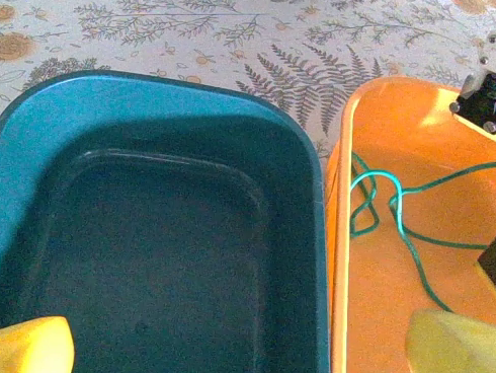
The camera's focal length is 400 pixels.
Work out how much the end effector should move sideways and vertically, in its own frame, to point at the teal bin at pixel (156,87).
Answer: left by 44 mm and up by 27 mm
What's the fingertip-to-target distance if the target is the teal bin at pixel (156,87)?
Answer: 160 mm
